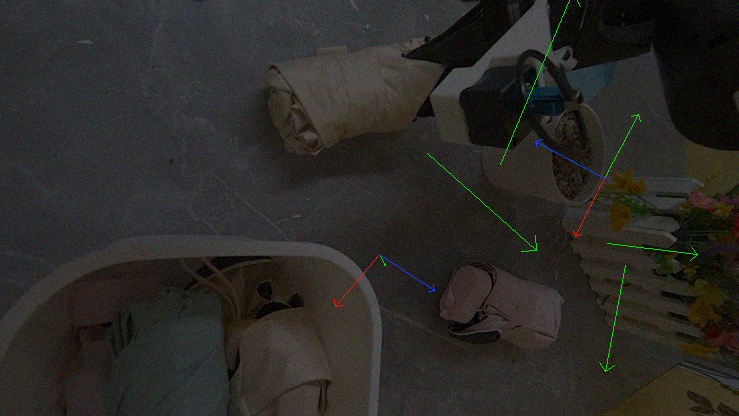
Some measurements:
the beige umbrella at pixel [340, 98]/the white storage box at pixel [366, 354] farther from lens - The beige umbrella
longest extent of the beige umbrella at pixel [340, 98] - 136 mm
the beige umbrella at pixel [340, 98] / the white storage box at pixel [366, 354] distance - 162 mm
